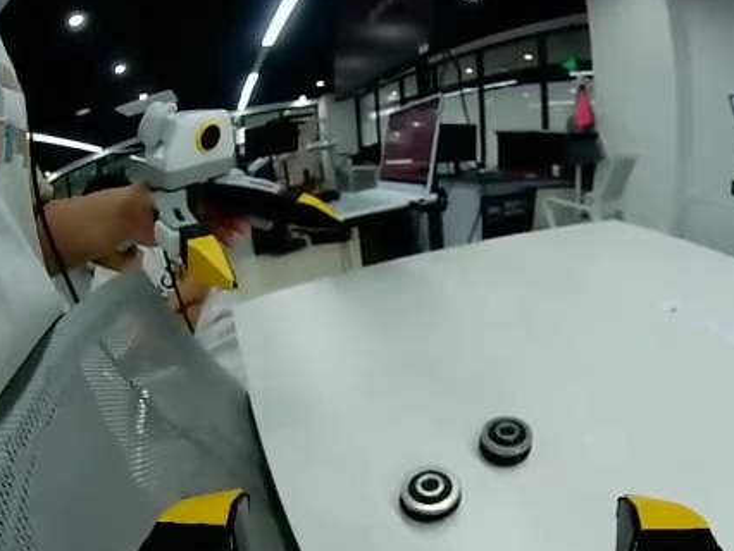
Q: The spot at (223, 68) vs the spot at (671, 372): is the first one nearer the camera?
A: No
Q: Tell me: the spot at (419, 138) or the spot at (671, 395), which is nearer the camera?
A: spot at (671, 395)
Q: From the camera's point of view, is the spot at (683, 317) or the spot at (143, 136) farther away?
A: spot at (683, 317)
